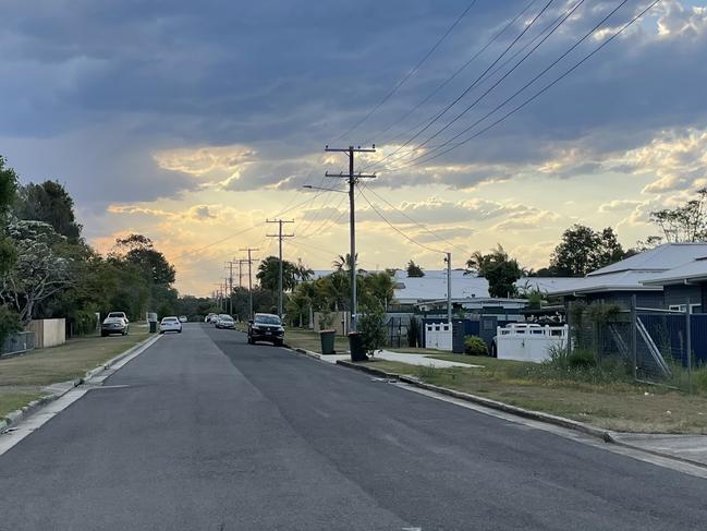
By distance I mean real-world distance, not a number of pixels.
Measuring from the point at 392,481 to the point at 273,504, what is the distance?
1610mm

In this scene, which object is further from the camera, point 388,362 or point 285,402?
point 388,362

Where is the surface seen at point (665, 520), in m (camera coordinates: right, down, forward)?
(2.77, 2.27, 7.40)

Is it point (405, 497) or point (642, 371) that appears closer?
point (405, 497)

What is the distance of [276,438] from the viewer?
1192cm

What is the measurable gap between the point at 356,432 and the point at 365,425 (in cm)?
80

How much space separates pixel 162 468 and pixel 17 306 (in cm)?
4525

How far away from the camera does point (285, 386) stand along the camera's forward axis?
20.6 meters

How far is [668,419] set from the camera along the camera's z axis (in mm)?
13871

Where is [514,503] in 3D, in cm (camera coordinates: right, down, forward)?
(154, 227, 794)

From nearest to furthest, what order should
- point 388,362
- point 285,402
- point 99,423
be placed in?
point 99,423 → point 285,402 → point 388,362

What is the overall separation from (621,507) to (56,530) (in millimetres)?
5128

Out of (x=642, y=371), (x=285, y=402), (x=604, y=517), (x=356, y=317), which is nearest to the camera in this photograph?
(x=604, y=517)

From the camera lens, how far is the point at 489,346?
120ft

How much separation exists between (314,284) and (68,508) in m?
67.2

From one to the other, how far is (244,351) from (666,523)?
32989 millimetres

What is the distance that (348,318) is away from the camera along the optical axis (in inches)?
2272

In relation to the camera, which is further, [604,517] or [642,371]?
[642,371]

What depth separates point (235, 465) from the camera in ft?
32.4

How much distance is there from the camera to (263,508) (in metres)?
7.69

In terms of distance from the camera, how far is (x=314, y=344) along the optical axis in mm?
49470

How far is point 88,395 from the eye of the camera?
19.2 metres

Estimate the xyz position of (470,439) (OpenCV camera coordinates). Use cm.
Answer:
(170, 254, 1213)
